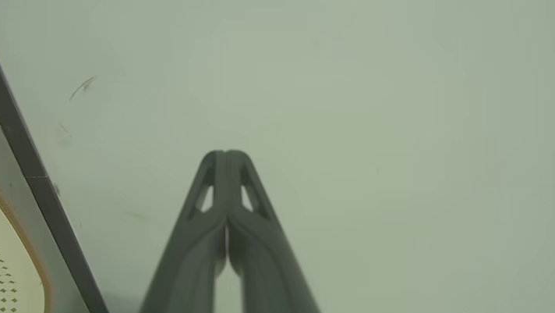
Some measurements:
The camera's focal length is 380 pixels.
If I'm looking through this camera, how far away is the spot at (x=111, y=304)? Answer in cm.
82.2 cm

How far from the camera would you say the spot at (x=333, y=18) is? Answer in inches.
17.8 in

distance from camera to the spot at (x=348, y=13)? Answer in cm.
44.7 cm

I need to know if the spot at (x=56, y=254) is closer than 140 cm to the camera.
yes

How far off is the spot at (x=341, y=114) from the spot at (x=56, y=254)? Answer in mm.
572 mm

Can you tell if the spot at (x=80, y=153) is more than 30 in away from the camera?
no

